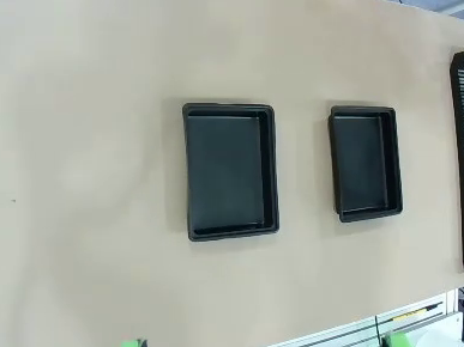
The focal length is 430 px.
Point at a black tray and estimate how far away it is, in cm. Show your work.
Location: (229, 137)
Edge pixels: (229, 104), (233, 235)
Apparent size = sqrt((233 - 229)^2 + (235 - 104)^2) = 131 px
Real size: about 18.9 cm
Depth = focal length * real size / apparent size = 430 * 18.9 / 131 = 62.0 cm
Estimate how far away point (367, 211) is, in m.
0.730
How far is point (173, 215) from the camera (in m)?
0.602
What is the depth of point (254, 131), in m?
0.644
